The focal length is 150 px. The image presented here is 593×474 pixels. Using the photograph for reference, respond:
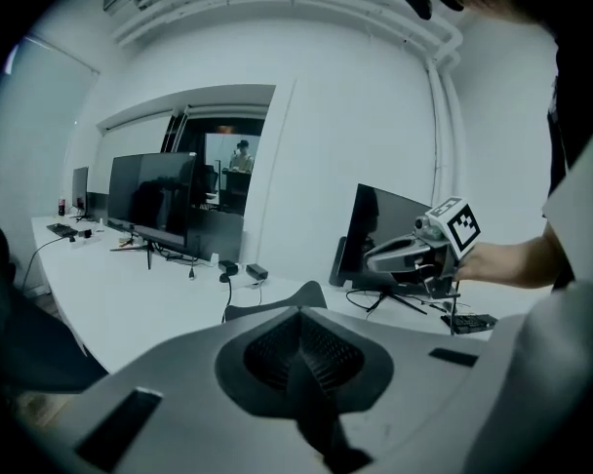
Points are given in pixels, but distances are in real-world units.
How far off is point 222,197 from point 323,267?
0.833 metres

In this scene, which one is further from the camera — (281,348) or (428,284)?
(428,284)

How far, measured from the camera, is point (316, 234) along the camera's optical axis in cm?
74.8

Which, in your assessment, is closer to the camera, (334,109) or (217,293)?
(217,293)

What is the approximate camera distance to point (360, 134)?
678 mm

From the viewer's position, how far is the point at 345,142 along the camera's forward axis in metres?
0.685

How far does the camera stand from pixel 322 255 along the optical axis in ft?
2.500

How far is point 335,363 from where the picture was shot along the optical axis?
0.066 meters

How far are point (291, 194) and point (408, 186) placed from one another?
68.7 cm

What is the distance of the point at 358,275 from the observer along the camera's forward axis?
21.69 inches

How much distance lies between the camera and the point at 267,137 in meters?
0.652

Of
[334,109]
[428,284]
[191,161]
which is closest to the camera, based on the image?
[428,284]

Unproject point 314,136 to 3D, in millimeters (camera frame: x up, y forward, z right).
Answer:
(529, 679, 95)

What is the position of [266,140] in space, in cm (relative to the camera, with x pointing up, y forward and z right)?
(48.4, 65.5, -14.9)

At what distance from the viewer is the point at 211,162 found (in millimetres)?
992

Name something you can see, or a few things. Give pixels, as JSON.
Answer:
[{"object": "desk mat", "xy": [272, 303]}]

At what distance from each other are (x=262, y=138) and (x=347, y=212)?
0.579 meters

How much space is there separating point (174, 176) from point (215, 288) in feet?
1.481
